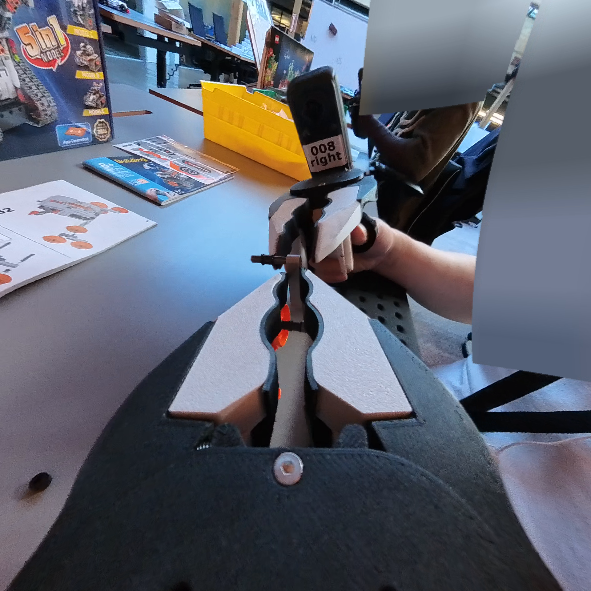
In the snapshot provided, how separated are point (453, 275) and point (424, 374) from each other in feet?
1.007

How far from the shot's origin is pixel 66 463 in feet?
0.432

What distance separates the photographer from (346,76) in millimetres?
3083

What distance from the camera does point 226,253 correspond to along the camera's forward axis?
0.986 feet

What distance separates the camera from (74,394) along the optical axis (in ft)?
0.504

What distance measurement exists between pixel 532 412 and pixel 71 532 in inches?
9.98

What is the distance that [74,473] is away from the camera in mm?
130

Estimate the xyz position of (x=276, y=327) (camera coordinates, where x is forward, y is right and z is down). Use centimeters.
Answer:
(10.8, -0.8, 1.4)

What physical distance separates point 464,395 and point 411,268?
15.7 cm

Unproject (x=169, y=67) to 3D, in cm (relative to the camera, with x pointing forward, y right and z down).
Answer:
(339.3, -172.9, -311.9)

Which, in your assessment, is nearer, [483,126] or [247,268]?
[247,268]

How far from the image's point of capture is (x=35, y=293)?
19.0 centimetres

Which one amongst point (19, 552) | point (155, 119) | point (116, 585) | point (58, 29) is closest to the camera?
point (116, 585)

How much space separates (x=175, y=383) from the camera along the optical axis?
2.83 inches

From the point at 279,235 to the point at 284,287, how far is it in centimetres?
5.2

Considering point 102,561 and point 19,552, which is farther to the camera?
point 19,552

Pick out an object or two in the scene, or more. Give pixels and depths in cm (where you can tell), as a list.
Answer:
- tabletop [160, 303]: 22.0 cm
- grey beam [295, 294]
- yellow bin [249, 128]: 53.1 cm
- toy box [54, 80]: 30.1 cm
- black axle [267, 259]: 14.7 cm
- open instruction booklet [64, 230]: 24.2 cm

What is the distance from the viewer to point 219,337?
0.287 feet
